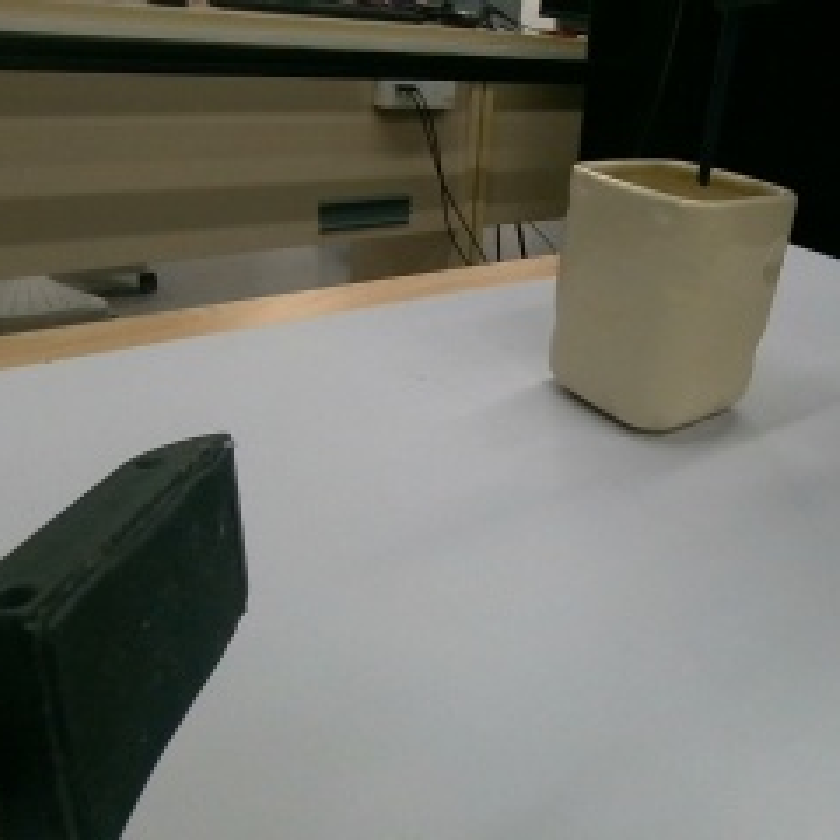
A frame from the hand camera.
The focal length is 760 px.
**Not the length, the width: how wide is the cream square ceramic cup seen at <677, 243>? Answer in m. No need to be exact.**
0.10m

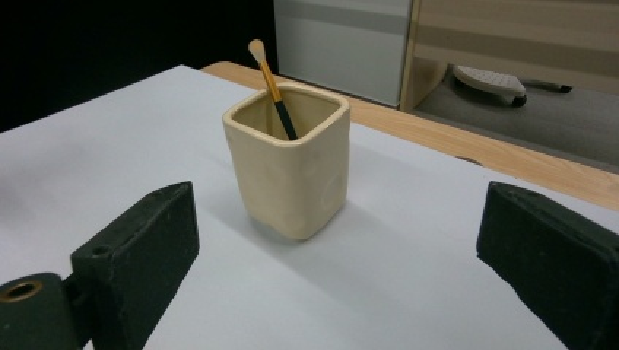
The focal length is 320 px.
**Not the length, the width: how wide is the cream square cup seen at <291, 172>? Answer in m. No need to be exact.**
0.09m

